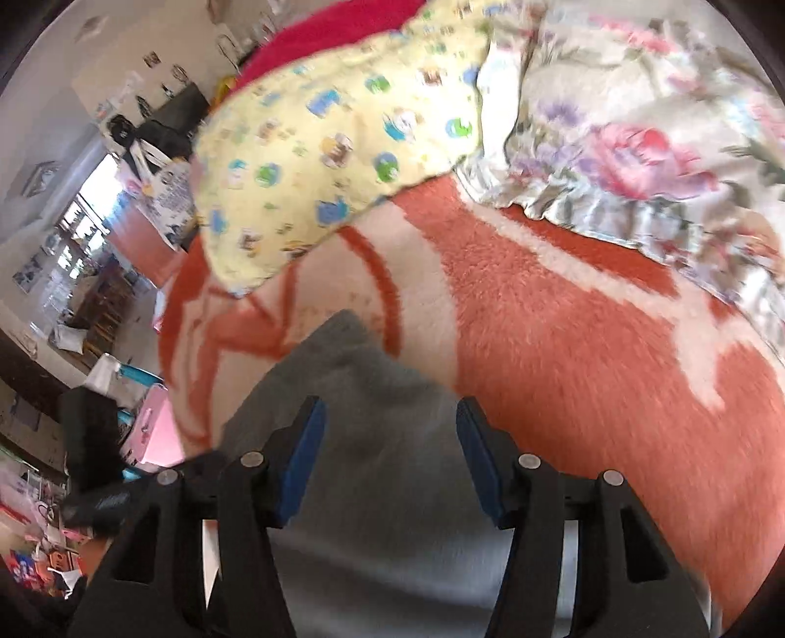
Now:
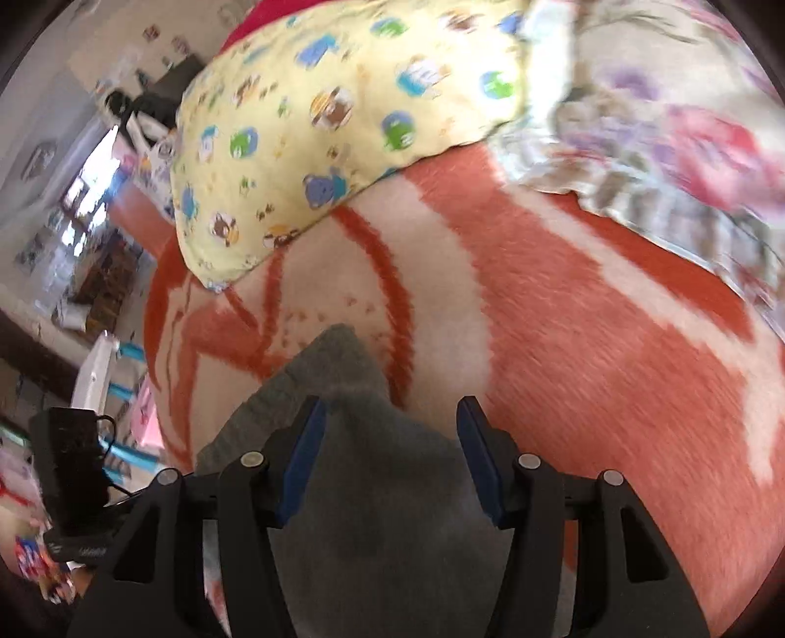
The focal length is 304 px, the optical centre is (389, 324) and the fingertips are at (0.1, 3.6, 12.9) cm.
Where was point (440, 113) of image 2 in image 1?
[417, 152]
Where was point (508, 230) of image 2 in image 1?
[469, 237]
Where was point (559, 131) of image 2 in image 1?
[508, 159]
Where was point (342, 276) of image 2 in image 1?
[345, 278]
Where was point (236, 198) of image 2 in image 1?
[261, 218]
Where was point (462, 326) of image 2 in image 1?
[437, 306]
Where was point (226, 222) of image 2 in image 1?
[251, 237]
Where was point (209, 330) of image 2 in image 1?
[231, 328]
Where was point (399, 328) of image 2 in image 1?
[390, 312]
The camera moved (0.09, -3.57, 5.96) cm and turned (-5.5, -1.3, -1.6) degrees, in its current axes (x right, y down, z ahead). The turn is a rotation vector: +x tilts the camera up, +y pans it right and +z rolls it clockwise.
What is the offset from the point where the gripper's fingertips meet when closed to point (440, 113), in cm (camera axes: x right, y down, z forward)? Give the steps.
Same point in image 1: (417, 152)
Lens distortion: too large to triangulate
Estimated depth ≈ 16.0 cm
Right of the camera ≈ 3.3 cm
Down from the camera ≈ -13.8 cm
Offset = (right, down, depth) − fingertips = (3.3, -13.8, 16.0) − (0.1, 3.6, 12.9) = (3.2, -17.4, 3.1) cm
Would closing now pinch that exact spot? no
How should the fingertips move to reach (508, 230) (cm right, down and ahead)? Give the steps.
Same point in image 1: (469, 237)
Lens distortion: too large to triangulate
Estimated depth ≈ 16.9 cm
Right of the camera ≈ 7.2 cm
Down from the camera ≈ -5.7 cm
Offset = (right, down, depth) − fingertips = (7.2, -5.7, 16.9) − (0.1, 3.6, 12.9) = (7.1, -9.3, 4.0) cm
Would closing now pinch that exact spot? no
